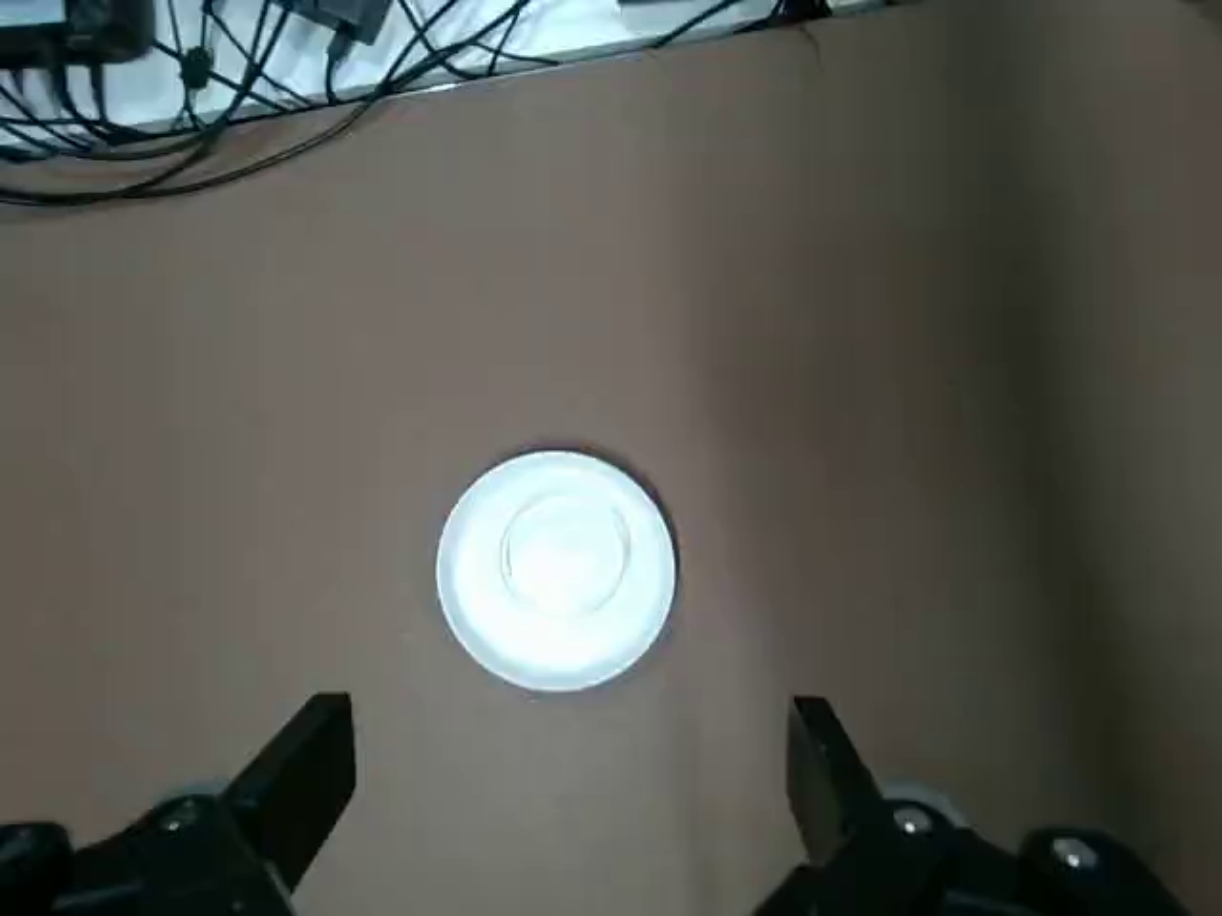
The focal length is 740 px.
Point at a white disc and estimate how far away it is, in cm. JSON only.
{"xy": [558, 548], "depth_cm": 58.7}
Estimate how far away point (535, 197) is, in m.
0.587
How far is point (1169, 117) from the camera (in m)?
0.561
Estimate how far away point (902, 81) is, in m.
0.571
